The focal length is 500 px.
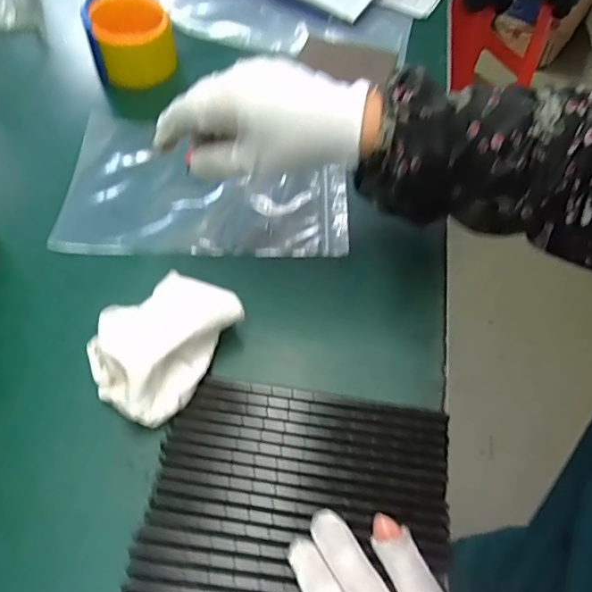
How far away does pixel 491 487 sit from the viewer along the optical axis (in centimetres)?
106.9

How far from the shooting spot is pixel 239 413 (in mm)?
316

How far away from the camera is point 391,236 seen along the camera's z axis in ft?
1.283

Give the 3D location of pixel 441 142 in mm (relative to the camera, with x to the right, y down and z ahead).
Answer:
(85, -89, 302)

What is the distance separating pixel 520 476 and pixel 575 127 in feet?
3.131

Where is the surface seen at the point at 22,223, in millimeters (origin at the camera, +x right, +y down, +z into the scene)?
(-391, -100, 715)

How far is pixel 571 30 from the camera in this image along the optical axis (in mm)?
2264

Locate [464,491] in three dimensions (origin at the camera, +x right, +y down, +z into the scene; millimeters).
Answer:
(374, 437, 1078)

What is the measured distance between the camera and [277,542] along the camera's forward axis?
0.887 feet

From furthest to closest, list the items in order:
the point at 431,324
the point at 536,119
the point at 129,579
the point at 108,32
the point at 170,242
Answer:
the point at 108,32 > the point at 170,242 > the point at 431,324 > the point at 536,119 > the point at 129,579

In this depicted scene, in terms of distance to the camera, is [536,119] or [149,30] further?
[149,30]

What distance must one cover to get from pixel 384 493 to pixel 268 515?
6.9 cm

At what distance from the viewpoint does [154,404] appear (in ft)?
1.000

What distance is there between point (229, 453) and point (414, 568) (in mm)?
123

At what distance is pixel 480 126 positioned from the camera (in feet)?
0.984

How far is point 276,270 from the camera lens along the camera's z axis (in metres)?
0.394

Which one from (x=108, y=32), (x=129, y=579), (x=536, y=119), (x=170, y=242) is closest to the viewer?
(x=129, y=579)

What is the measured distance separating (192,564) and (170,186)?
30.4 cm

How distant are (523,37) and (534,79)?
0.260 meters

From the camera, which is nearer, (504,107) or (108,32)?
(504,107)

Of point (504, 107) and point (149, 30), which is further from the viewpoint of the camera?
point (149, 30)

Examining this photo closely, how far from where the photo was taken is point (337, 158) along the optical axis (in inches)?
12.08

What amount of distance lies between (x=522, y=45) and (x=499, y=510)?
6.268 feet
